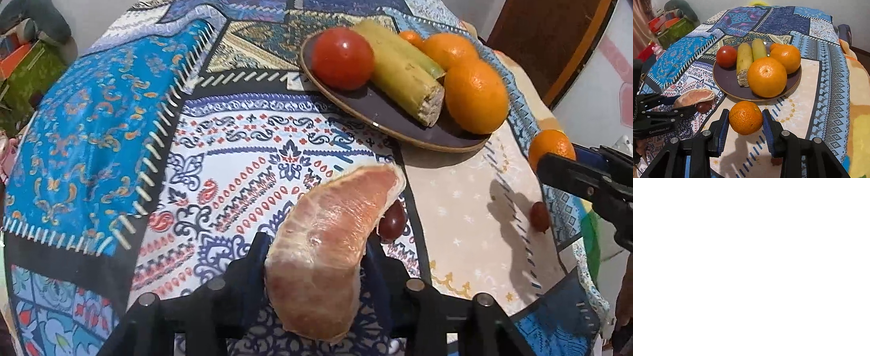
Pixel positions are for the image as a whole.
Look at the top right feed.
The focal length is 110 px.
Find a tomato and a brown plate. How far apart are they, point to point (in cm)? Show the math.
Tomato: pixel (727, 56), depth ~ 22.6 cm
Brown plate: pixel (728, 82), depth ~ 22.2 cm
Difference in the image plane ~ 5.6 cm
Depth difference = 22.6 - 22.2 = 0.4 cm
Straight-line distance = sqrt(difference in the image plane**2 + depth difference**2) = sqrt(5.6**2 + 0.4**2) = 5.6 cm
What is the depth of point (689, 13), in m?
1.134
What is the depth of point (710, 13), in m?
1.210
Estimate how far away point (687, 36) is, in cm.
43.6
